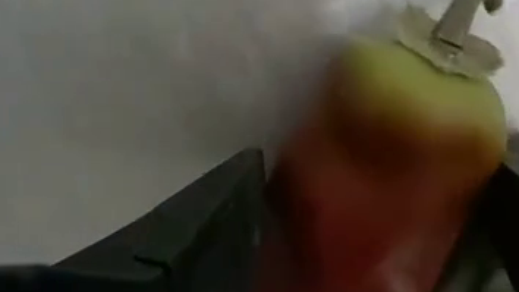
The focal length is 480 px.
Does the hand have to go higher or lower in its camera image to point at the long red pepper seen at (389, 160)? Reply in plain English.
Up, in the image.

